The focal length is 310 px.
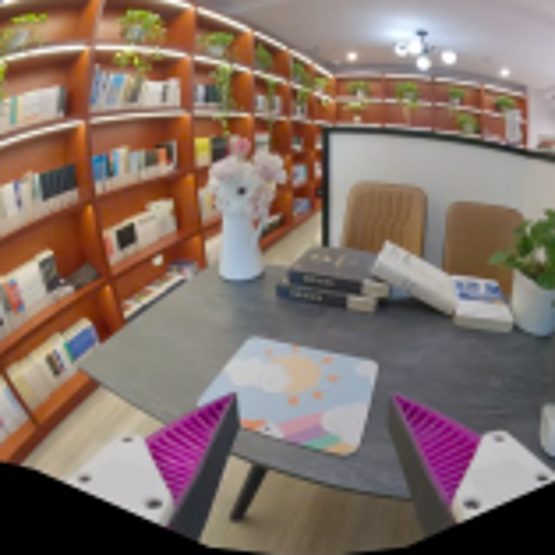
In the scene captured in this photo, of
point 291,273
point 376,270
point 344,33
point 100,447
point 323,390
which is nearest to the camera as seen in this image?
point 323,390

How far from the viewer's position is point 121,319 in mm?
1583

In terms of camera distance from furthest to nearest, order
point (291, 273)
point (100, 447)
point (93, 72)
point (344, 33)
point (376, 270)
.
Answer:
1. point (344, 33)
2. point (93, 72)
3. point (100, 447)
4. point (291, 273)
5. point (376, 270)

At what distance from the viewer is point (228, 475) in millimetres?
995

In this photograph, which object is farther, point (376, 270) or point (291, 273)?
point (291, 273)

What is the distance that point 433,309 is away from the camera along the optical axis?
0.647m

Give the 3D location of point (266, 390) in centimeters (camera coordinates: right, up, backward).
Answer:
(-1.9, -17.9, -46.8)

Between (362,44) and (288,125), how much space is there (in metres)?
1.447

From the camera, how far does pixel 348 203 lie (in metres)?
1.517

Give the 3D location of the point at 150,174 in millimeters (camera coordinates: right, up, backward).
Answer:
(-807, 633, -1744)

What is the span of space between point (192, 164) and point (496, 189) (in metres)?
1.877

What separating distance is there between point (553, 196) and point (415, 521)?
1.375 meters

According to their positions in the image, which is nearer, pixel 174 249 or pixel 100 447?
pixel 100 447

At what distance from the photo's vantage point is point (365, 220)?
4.914 ft

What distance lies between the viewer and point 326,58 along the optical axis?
3.602 meters

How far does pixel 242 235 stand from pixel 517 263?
0.665 m

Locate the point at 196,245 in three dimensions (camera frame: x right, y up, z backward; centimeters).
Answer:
(-60.2, 23.3, -222.0)

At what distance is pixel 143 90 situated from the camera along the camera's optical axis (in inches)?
61.46

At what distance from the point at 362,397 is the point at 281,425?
0.434ft

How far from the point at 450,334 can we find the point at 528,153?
4.207ft

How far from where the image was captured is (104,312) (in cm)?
160.9

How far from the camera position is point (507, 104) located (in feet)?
9.931

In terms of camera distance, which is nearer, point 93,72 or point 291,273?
point 291,273
